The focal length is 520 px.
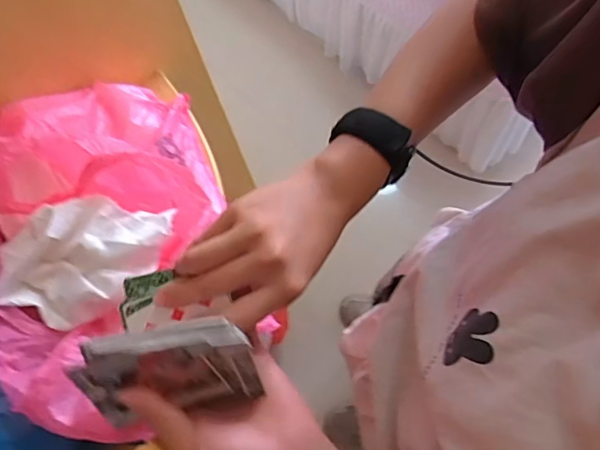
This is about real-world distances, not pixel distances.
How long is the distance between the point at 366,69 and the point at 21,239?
3.522 feet

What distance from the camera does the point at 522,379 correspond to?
0.257 metres

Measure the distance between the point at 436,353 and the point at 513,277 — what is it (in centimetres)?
8.5

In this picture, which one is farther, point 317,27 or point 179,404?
point 317,27

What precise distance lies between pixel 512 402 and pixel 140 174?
50.1 centimetres

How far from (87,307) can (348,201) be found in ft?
1.189

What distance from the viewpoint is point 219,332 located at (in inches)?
11.13

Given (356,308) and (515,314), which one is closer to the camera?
(515,314)

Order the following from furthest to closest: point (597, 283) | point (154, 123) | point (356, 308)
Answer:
point (356, 308) > point (154, 123) > point (597, 283)

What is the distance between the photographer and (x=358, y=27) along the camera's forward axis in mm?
1370

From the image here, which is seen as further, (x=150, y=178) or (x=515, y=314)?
(x=150, y=178)

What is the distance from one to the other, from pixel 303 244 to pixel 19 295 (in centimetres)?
40.4

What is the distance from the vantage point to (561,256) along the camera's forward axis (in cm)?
26.0

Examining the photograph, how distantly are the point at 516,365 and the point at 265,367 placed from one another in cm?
15.2

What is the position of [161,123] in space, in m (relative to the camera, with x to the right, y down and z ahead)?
(-0.183, -0.134, 0.689)

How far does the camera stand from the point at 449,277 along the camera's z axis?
37.6 centimetres

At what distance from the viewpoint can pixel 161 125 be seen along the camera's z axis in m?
0.688

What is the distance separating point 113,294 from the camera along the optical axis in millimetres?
564

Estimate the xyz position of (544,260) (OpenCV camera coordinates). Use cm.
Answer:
(12.8, 1.8, 26.9)

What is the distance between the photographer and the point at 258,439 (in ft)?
1.001

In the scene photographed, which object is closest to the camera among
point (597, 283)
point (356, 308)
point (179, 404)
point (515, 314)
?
point (597, 283)

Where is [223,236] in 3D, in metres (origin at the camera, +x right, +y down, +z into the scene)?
(-0.048, 0.007, 0.324)

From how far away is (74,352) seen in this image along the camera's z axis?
1.725 feet
